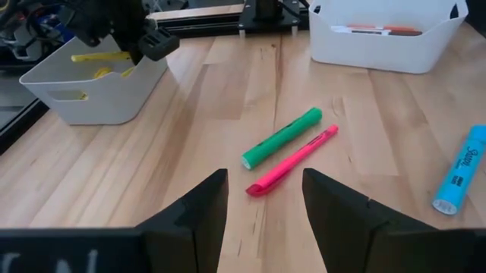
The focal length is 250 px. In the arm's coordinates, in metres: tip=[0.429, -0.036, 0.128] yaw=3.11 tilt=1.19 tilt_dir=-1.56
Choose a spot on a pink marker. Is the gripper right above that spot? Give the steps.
Pink marker: at (292, 161)
Where the gripper would land: below the picture
Offset right in the picture ≈ 0.029 m
Offset up in the picture ≈ 0.114 m
Picture right, in the arm's axes = (cos(yaw), sin(yaw)) = (cos(3.11), sin(3.11)) = (-1.000, 0.032)
Picture up, in the arm's axes = (-sin(yaw), cos(yaw)) = (-0.032, -1.000)
Move = offset right * picture right + offset up * picture up = 0.029 * (-1.000, 0.032) + 0.114 * (-0.032, -1.000) = (-0.033, -0.113) m
Target = tip + move = (0.429, -0.036) + (-0.033, -0.113) = (0.396, -0.149) m
Length of the move = sqrt((-0.033)^2 + (-0.113)^2) = 0.118 m
Lined up (within 0.02 m)? 0.118 >= 0.02, so no
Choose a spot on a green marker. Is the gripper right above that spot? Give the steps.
Green marker: at (282, 138)
Where the gripper would land: below the picture
Offset right in the picture ≈ 0.021 m
Offset up in the picture ≈ 0.145 m
Picture right, in the arm's axes = (cos(yaw), sin(yaw)) = (cos(3.11), sin(3.11)) = (-1.000, 0.032)
Picture up, in the arm's axes = (-sin(yaw), cos(yaw)) = (-0.032, -1.000)
Move = offset right * picture right + offset up * picture up = 0.021 * (-1.000, 0.032) + 0.145 * (-0.032, -1.000) = (-0.026, -0.144) m
Target = tip + move = (0.429, -0.036) + (-0.026, -0.144) = (0.403, -0.180) m
Length of the move = sqrt((-0.026)^2 + (-0.144)^2) = 0.146 m
Lined up (within 0.02 m)? 0.146 >= 0.02, so no
